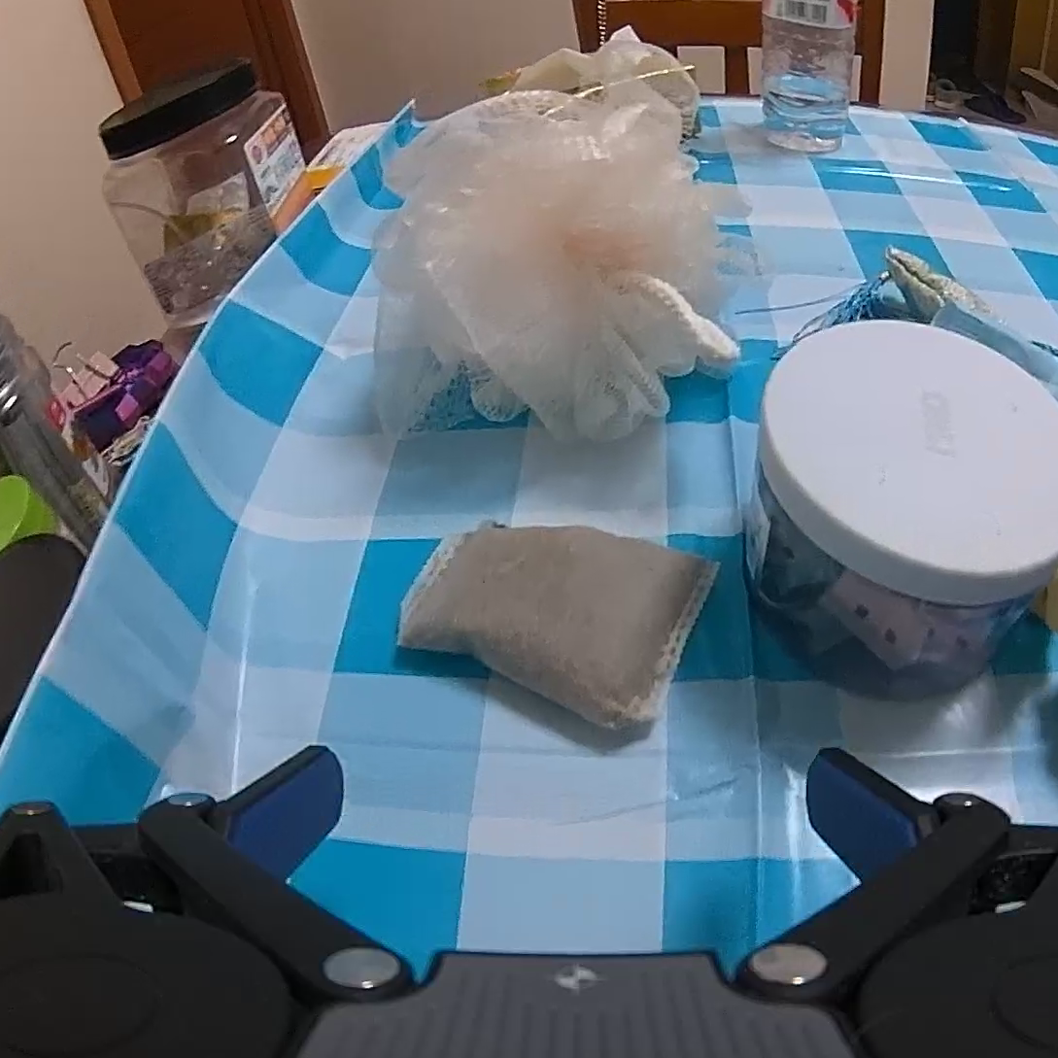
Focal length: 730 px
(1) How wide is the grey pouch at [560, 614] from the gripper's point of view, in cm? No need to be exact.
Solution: Approximately 5 centimetres.
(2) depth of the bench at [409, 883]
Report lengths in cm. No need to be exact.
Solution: Estimated at 19 centimetres.
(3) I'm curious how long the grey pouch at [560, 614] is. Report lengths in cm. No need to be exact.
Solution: Around 9 centimetres long.
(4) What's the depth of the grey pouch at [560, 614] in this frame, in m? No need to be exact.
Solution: Estimated at 0.22 metres.
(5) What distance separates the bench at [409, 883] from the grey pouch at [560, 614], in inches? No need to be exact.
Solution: Best guess: 4 inches.
